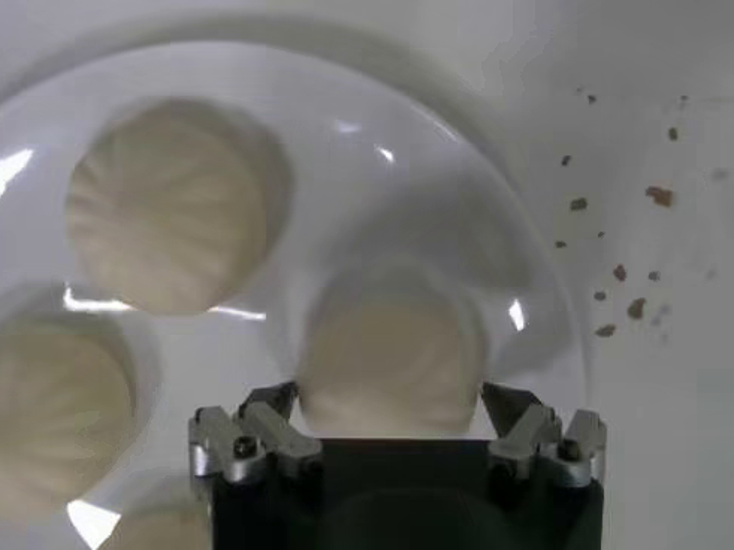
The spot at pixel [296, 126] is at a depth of 21 centimeters.
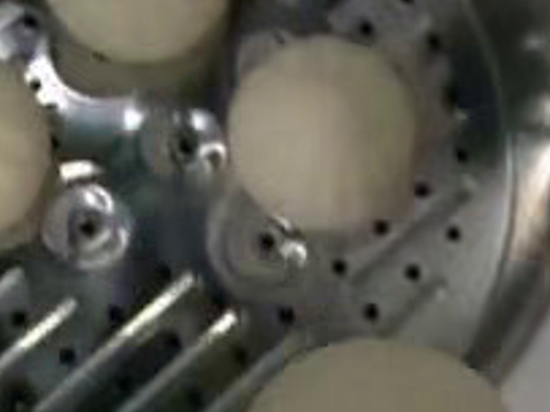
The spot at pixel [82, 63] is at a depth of 38 centimeters.
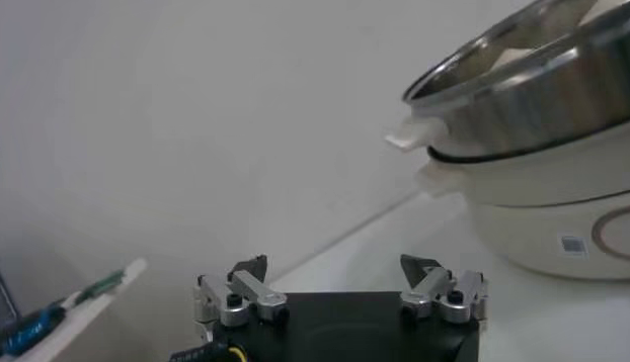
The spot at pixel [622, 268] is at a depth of 27 centimeters.
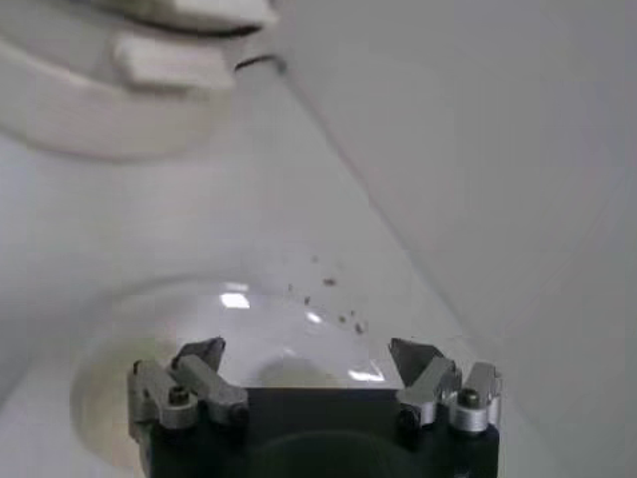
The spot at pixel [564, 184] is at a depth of 42 centimeters.
